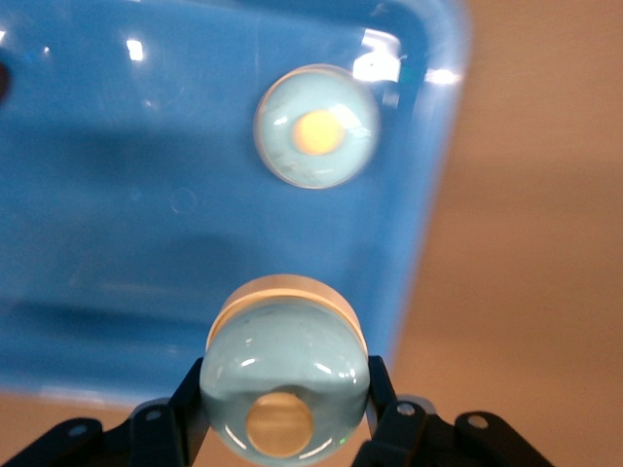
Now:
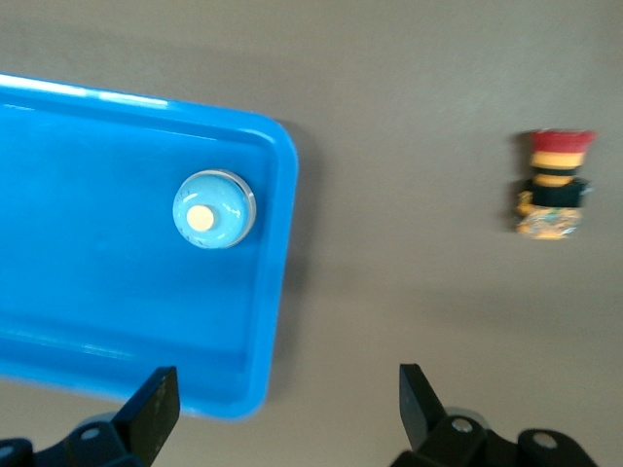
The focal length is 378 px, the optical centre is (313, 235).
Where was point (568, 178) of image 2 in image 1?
out of view
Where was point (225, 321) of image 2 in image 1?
hidden
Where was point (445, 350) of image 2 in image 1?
[599, 317]
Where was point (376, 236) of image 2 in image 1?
[532, 167]
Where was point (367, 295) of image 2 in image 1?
[510, 249]
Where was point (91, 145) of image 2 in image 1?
[118, 32]
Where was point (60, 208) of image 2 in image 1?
[69, 137]
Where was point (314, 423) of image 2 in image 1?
hidden
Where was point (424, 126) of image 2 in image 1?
out of view
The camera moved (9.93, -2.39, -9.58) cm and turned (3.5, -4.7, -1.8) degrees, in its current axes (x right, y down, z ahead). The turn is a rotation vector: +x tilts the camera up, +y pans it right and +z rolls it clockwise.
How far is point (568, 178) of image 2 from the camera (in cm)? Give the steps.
In image 1: out of view, so can't triangulate
Estimated depth: about 26.3 cm
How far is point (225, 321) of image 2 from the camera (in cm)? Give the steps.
In image 1: hidden, so can't triangulate
Estimated depth: about 33.9 cm
